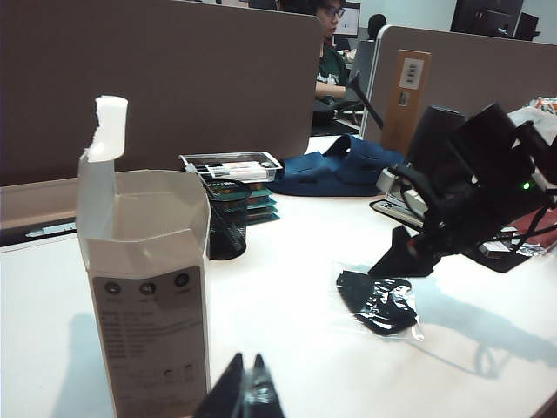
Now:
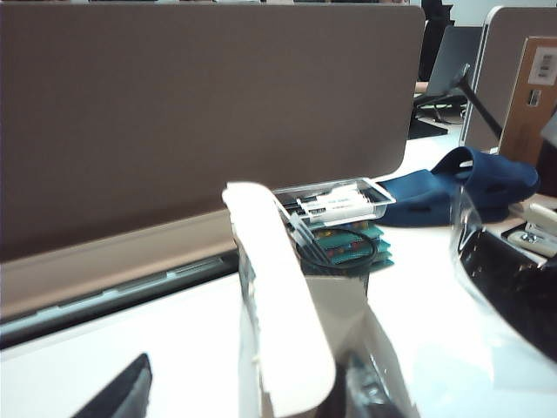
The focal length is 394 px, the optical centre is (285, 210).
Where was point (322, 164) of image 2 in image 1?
[234, 141]
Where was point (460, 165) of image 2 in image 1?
[347, 151]
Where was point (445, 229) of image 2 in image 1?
[328, 199]
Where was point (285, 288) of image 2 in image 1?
[113, 130]
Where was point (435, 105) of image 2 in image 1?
[353, 111]
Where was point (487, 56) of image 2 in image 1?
[379, 66]
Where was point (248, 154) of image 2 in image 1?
[166, 125]
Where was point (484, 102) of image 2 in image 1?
[377, 104]
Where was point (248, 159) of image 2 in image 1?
[166, 130]
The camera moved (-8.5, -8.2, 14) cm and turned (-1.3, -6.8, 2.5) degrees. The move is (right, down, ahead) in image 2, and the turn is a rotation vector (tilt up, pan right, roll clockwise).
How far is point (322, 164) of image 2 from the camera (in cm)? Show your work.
In image 1: (234, 141)
Lens distortion: small
With the camera's turn undone = (234, 141) rotated by (1.3, 6.8, -2.5) degrees = (278, 134)
Shift in x = 278 - 322 = -44 px
Pixels from centre = 278 - 285 = -7 px
Depth = (focal length * move right - pixels from centre * move ahead) / shift = (394 * (-8.5) - (-7) * 14) / (-44) = (-3349 - (-98)) / (-44) = -3251 / (-44) = 73.9 cm
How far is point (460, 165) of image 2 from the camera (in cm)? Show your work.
In image 1: (347, 151)
Lens distortion: small
With the camera's turn undone = (347, 151) rotated by (1.3, 6.8, -2.5) degrees = (393, 136)
Shift in x = 393 - 460 = -67 px
Pixels from centre = 393 - 285 = 108 px
Depth = (focal length * move right - pixels from centre * move ahead) / shift = (394 * (-8.5) - 108 * 14) / (-67) = (-3349 - 1512) / (-67) = -4861 / (-67) = 72.6 cm
